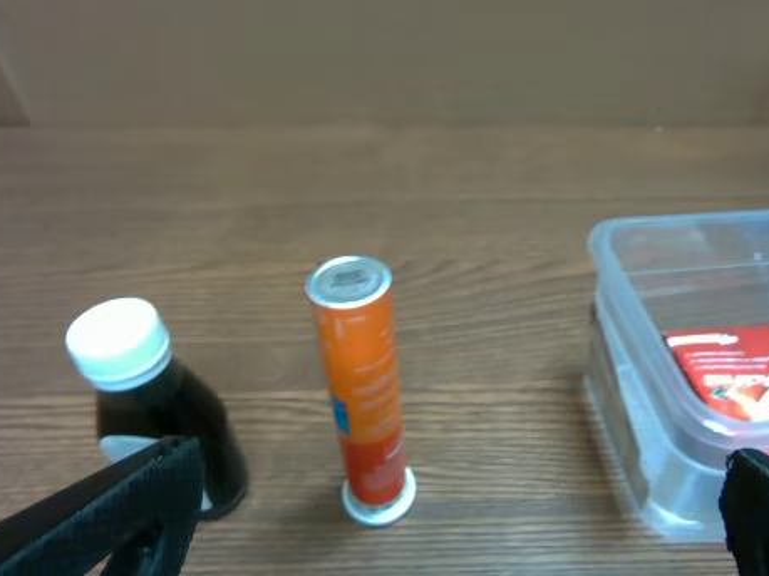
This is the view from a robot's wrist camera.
Input: Exercise: find the lateral displacement from the fingertips to the bottle.
Output: 11.6 cm left
Input: Should the jaws be shifted right to match up with the white cap at <118, 334>?
Output: no
Input: How big is the gap between the gripper tips and the orange cylindrical tube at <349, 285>?
Output: 9.7 cm
Input: How much does the wrist need to advance for the fingertips to be even with the white cap at <118, 334>?
Output: 9.3 cm
Input: Along the approach direction, how far must the gripper still advance to reach the bottle?
Output: 9.3 cm
